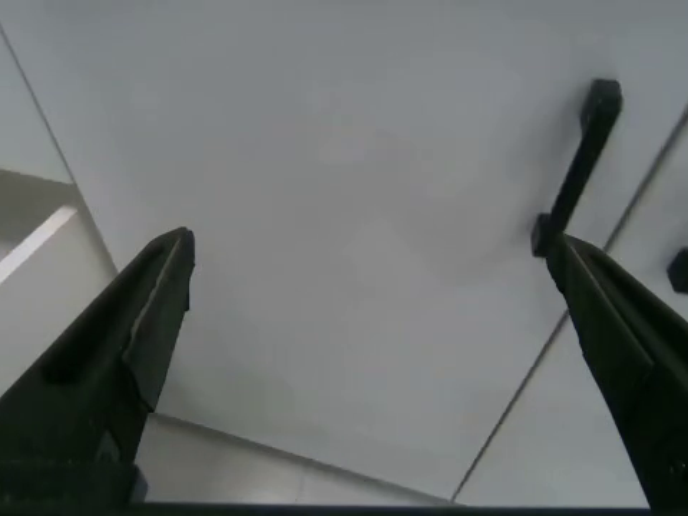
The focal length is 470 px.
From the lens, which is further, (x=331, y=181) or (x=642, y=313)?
(x=331, y=181)

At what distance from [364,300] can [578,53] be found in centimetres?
23.7

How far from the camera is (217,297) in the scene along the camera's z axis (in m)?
0.456

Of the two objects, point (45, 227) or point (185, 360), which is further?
point (185, 360)

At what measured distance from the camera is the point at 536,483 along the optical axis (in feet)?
1.762

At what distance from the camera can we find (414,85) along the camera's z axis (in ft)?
0.825

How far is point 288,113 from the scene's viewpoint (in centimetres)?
28.4

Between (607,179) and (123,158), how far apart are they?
0.327m

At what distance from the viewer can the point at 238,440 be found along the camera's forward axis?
749 mm

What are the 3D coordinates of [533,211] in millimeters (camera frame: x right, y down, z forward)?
(116, -29, 288)

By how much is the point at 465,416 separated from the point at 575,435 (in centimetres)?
10.2

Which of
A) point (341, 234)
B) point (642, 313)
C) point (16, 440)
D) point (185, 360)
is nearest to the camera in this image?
point (16, 440)

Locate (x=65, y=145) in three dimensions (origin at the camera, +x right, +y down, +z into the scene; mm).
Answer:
(-216, -87, 358)

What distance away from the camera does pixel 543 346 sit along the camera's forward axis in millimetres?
369

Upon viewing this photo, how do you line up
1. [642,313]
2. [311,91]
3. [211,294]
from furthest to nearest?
[211,294]
[311,91]
[642,313]

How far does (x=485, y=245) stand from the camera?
31.7cm

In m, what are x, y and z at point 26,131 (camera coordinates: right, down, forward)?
(-0.246, -0.098, 0.357)

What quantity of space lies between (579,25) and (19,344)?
464mm

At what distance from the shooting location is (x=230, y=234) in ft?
1.251

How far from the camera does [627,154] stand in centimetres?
25.0

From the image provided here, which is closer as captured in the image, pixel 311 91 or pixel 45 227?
pixel 311 91

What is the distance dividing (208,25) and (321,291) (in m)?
0.221

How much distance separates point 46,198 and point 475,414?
0.587m
